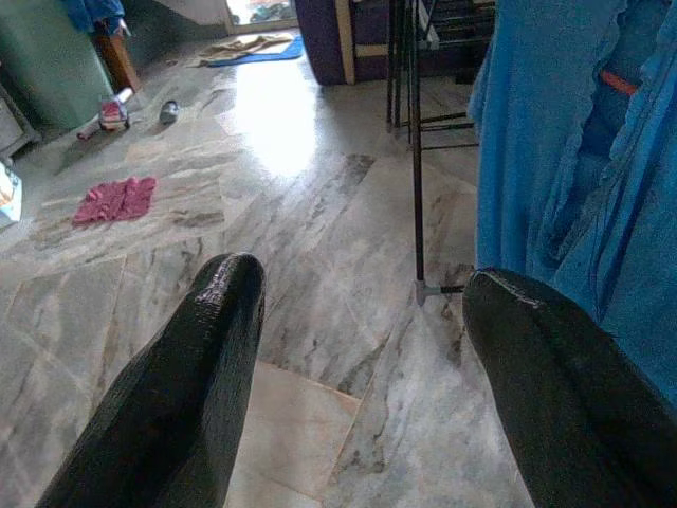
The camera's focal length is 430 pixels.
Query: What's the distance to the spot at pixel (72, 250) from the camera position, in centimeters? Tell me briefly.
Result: Looks like 126.4 centimetres.
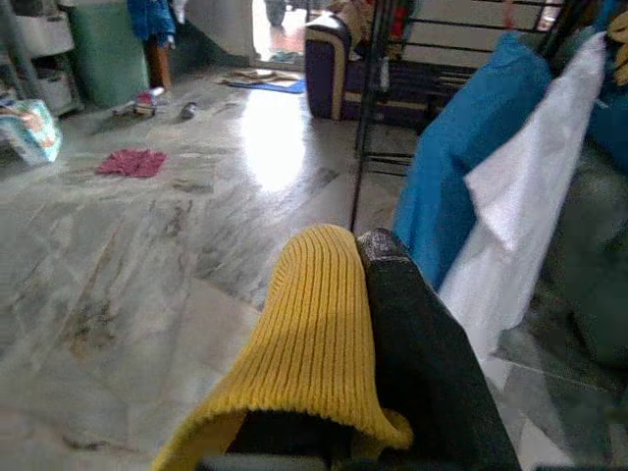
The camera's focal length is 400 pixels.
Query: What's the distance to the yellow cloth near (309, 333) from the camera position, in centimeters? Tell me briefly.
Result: Looks like 6.2 centimetres.
